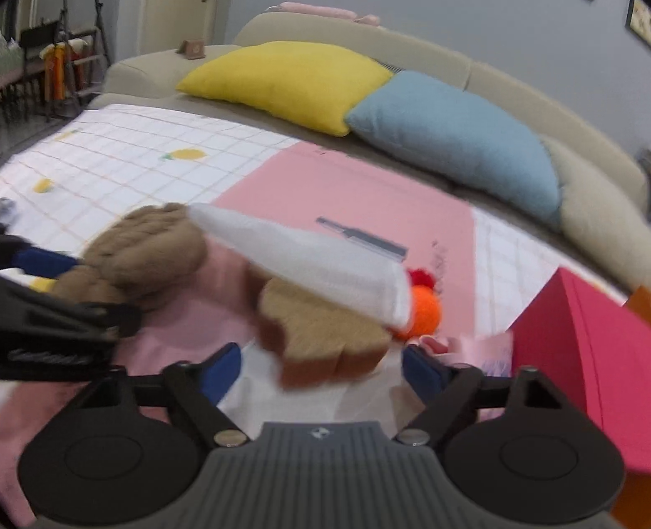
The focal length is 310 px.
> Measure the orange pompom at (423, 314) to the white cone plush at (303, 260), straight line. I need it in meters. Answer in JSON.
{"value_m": 0.094}
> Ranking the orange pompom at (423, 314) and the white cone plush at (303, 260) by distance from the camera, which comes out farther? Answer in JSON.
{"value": "orange pompom"}
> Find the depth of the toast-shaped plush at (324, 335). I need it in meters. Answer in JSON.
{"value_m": 0.163}
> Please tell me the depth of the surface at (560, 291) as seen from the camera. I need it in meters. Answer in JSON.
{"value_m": 0.131}
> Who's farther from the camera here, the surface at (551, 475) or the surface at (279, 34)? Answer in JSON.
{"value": "surface at (279, 34)"}
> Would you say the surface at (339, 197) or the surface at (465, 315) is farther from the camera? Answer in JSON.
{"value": "surface at (339, 197)"}
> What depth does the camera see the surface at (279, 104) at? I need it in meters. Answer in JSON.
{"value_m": 0.512}
